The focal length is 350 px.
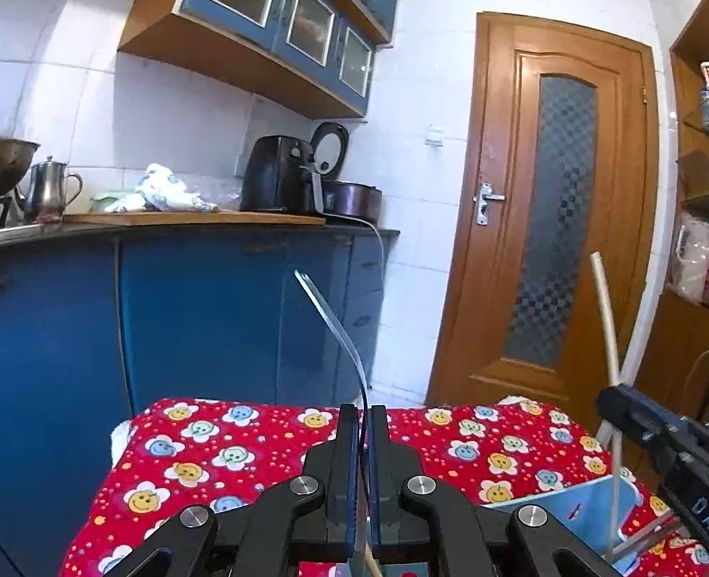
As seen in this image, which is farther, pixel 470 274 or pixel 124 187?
pixel 470 274

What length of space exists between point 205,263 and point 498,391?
1314mm

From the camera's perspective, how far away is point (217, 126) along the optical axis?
116.3 cm

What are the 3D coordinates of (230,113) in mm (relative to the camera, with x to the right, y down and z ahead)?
(-478, -687, 1198)

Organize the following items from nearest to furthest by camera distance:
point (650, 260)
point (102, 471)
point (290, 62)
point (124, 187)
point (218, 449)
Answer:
point (218, 449)
point (102, 471)
point (124, 187)
point (290, 62)
point (650, 260)

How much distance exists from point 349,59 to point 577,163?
1.053m

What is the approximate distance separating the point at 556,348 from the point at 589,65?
130.4 cm

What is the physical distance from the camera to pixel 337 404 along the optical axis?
4.622 ft

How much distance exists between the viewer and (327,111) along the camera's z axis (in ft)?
4.906

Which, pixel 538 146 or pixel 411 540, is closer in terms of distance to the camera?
pixel 411 540

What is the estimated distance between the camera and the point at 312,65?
1.098m

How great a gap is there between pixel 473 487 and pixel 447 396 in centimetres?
133.0

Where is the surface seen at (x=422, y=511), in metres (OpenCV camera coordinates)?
(0.015, 0.050, 0.067)

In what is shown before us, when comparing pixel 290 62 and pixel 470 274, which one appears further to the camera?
pixel 470 274

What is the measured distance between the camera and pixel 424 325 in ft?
5.184

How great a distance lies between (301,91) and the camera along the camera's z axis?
49.13 inches

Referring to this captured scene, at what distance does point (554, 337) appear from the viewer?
1.330 metres

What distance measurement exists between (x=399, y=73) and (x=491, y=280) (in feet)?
3.493

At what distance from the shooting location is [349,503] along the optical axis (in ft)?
0.233

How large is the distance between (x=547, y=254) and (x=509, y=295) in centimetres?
24.5

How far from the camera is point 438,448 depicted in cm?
35.6

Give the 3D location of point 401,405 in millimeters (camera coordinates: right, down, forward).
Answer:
(225, 562, 1624)

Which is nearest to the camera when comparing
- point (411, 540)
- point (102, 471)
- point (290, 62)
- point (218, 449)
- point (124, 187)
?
point (411, 540)
